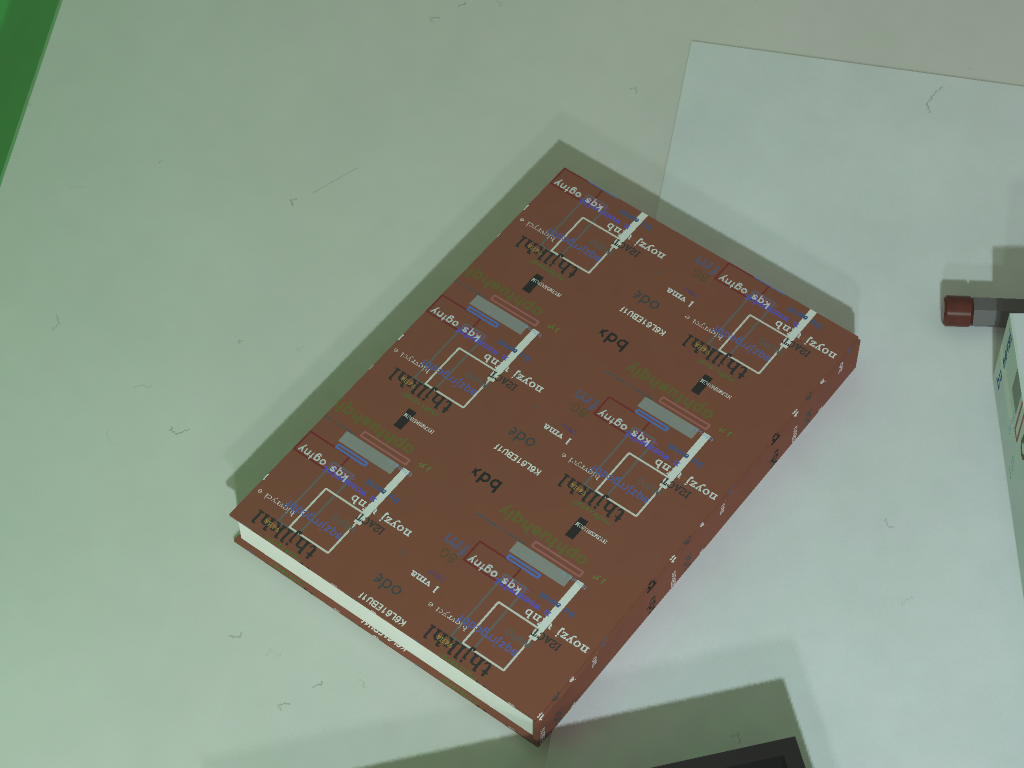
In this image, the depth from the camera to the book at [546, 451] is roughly 822 millimeters.
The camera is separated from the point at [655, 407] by 832 millimeters.
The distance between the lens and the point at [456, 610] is 789 millimeters.
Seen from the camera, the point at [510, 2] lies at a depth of 958 millimeters.
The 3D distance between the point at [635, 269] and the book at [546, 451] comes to 80 millimeters.
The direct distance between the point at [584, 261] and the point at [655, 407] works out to 64 millimeters.
